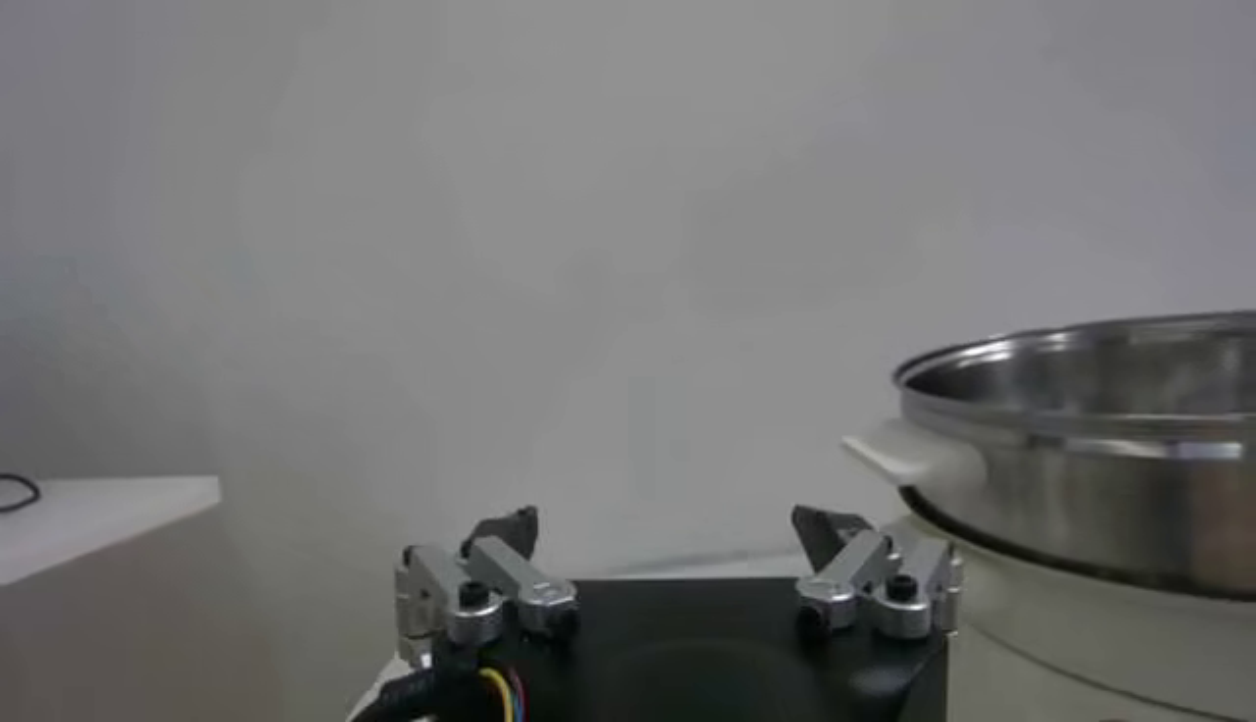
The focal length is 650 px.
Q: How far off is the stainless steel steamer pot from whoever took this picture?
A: Somewhere near 10.1 inches.
